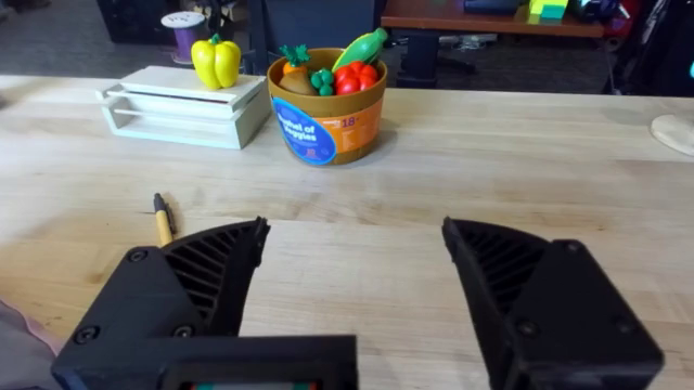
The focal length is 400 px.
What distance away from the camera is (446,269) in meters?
0.350

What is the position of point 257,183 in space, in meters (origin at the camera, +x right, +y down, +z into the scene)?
(-0.104, -0.006, 0.437)

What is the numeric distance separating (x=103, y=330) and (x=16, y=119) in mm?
589

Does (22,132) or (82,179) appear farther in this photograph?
(22,132)

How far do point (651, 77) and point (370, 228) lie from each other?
1807mm

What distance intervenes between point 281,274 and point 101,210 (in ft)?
0.689

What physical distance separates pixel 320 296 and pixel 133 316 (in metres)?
0.226

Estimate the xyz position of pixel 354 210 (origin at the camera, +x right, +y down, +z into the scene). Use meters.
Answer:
(0.002, 0.022, 0.405)

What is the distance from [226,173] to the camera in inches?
17.72

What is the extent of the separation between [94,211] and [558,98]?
620 millimetres

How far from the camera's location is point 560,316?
0.365 ft

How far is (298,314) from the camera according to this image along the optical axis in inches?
12.48

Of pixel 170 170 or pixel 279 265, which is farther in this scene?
pixel 170 170

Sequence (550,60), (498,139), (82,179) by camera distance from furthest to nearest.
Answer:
(550,60), (498,139), (82,179)

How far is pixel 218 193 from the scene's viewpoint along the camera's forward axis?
1.395ft

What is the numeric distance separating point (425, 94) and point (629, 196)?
0.960 ft

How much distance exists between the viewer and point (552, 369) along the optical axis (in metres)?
0.098

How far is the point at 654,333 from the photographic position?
307 mm

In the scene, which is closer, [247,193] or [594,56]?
[247,193]

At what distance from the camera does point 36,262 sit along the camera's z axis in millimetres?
356

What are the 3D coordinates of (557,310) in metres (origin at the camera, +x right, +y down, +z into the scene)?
(0.059, 0.035, 0.113)

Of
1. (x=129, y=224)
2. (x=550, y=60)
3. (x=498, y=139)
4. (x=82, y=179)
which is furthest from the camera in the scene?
(x=550, y=60)

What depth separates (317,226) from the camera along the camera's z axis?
1.273ft
